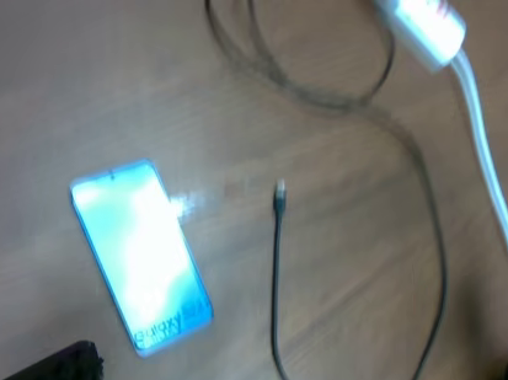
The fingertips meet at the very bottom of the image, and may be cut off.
What's the distance between the gripper's fingertips and the phone at (124, 209)?
roughly 30.5 cm
